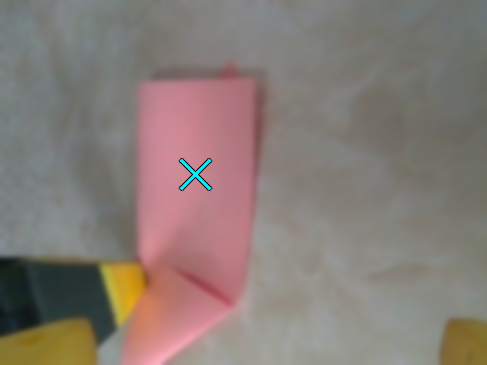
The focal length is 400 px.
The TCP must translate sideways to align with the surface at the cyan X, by 0.036 m to the left.
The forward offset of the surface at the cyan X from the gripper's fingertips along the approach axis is 0.115 m.
